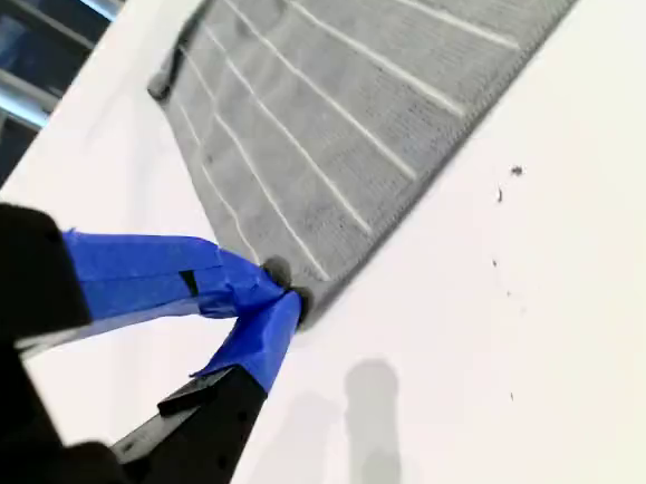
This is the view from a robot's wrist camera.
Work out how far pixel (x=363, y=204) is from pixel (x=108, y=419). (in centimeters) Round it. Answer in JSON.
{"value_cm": 20}

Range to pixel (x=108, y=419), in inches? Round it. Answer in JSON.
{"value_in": 11}

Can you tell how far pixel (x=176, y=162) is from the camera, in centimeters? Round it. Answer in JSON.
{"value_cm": 35}

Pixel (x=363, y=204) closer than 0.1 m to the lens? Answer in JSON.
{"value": false}

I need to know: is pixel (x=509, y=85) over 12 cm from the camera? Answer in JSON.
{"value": true}

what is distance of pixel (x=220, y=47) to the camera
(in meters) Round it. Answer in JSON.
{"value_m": 0.37}

